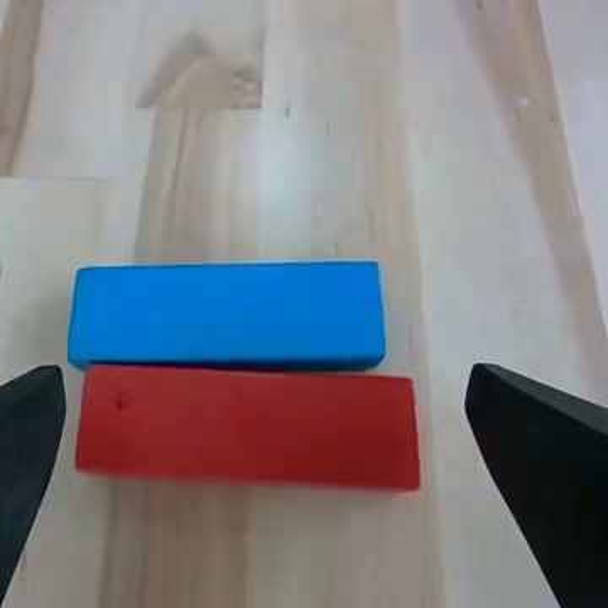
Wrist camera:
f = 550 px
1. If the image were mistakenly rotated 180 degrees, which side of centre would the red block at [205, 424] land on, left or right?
right
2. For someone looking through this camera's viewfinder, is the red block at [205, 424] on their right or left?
left
